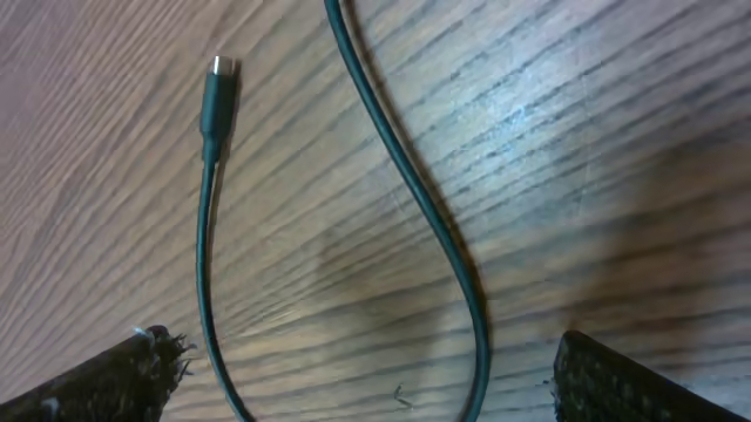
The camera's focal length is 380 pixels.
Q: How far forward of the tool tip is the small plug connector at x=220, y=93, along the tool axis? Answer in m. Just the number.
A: 0.077
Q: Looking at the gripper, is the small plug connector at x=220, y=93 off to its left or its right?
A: left
